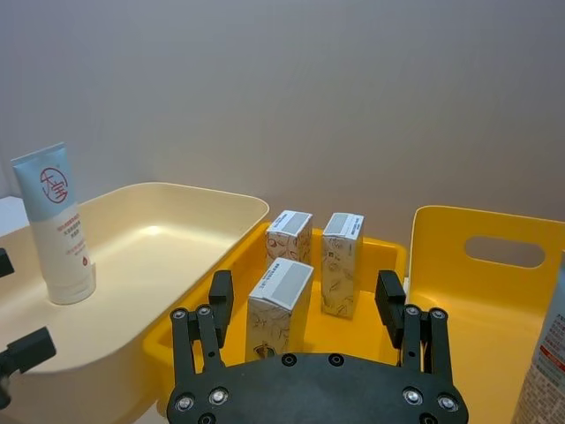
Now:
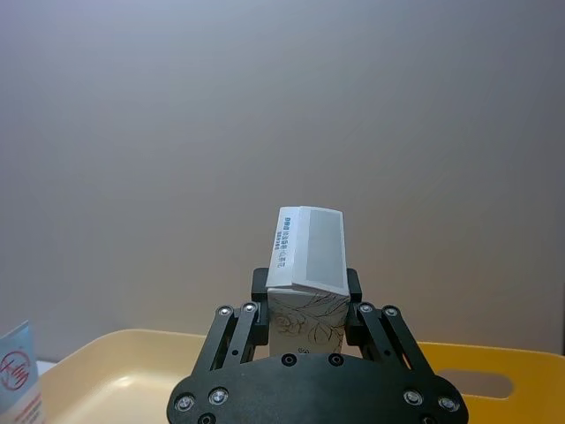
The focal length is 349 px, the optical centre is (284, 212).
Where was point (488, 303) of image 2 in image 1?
[541, 174]
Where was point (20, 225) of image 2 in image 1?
[45, 66]
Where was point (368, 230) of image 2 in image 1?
[424, 84]
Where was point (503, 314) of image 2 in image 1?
[554, 188]
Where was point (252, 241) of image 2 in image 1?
[292, 92]
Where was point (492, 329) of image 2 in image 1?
[537, 202]
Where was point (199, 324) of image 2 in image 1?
[229, 181]
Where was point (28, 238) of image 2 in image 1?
[54, 81]
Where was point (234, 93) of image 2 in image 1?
out of view
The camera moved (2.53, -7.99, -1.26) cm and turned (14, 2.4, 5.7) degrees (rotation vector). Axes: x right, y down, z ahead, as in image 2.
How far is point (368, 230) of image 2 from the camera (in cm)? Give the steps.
Same point in image 1: (424, 84)
Lens distortion: small
Without the rotation = (424, 84) rotated by (-14, -2.4, -5.7) degrees = (391, 164)
Shift in y = 164 - 230 = -66 px
Pixels from centre = 164 - 212 = -48 px
Depth = (focal length · move down - pixels from centre · move ahead) / shift = (349 · (-7.99) - (-48) · (-1.26)) / (-66) = (-2788.51 - 60.48) / (-66) = -2848.99 / (-66) = 43.2 cm
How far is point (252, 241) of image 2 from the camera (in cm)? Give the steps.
Same point in image 1: (292, 92)
Lens distortion: small
Without the rotation = (292, 92) rotated by (-14, -2.4, -5.7) degrees = (270, 182)
Shift in y = 182 - 241 = -59 px
Pixels from centre = 182 - 212 = -30 px
Depth = (focal length · move down - pixels from centre · move ahead) / shift = (349 · (-7.99) - (-30) · (-1.26)) / (-59) = (-2788.51 - 37.8) / (-59) = -2826.31 / (-59) = 47.9 cm
